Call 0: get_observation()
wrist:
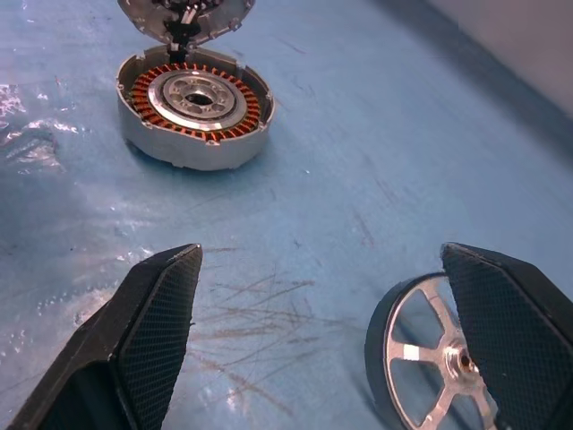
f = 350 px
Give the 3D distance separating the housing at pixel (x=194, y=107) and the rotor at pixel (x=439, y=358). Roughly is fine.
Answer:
189 mm.
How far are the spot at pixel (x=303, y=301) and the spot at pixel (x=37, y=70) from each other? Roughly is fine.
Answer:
241 mm.
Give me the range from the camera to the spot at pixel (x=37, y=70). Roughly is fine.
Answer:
243 mm.
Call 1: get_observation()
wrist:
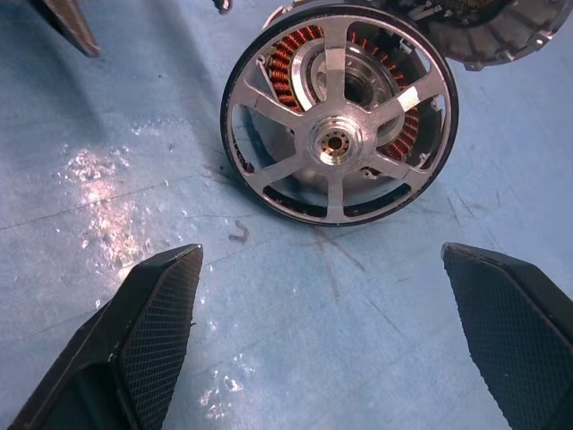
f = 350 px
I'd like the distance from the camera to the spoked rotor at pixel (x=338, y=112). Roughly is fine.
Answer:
124 mm.
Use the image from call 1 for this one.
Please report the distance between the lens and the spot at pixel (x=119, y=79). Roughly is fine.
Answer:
153 mm.
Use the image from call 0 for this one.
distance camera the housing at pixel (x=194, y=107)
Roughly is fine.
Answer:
214 mm.
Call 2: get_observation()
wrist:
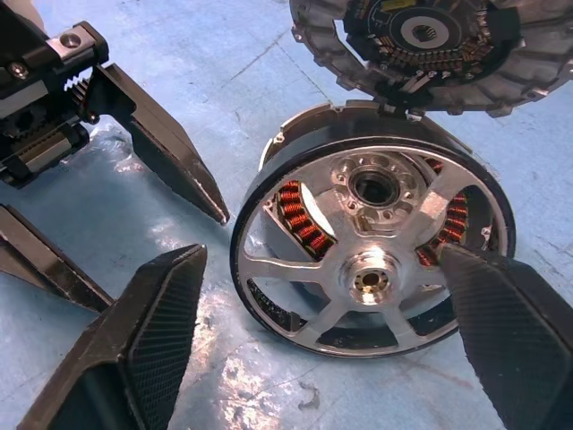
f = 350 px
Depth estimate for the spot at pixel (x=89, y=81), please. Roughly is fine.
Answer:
139 mm.
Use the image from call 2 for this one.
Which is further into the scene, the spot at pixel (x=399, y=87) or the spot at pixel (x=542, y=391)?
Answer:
The spot at pixel (x=399, y=87).
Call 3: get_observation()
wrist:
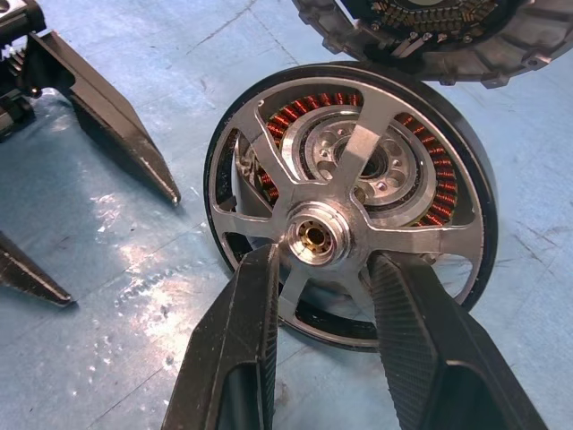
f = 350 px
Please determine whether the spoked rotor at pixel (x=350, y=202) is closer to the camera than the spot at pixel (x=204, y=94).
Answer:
Yep.
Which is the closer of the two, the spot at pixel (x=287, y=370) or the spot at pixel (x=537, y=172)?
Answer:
The spot at pixel (x=287, y=370).
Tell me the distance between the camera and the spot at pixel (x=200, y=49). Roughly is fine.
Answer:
199 mm.
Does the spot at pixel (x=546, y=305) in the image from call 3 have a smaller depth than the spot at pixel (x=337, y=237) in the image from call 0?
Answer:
Yep.
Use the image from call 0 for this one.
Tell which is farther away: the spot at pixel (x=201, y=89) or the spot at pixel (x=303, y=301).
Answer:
The spot at pixel (x=201, y=89).
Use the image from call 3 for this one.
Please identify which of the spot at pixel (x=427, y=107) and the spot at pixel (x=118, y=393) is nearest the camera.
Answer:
The spot at pixel (x=427, y=107).
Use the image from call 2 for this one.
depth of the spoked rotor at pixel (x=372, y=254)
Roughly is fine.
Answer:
108 mm.
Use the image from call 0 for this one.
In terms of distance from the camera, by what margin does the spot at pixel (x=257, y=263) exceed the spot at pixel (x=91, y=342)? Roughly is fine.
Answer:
140 mm.
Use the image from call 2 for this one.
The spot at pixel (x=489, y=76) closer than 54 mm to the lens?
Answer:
Nope.
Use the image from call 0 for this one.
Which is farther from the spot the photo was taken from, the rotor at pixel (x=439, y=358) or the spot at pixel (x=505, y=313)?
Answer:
The rotor at pixel (x=439, y=358).
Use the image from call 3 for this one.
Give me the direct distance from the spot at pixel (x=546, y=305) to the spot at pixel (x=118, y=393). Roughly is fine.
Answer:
168 mm.
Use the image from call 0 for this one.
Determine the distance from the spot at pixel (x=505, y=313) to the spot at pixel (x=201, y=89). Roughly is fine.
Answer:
209 mm.
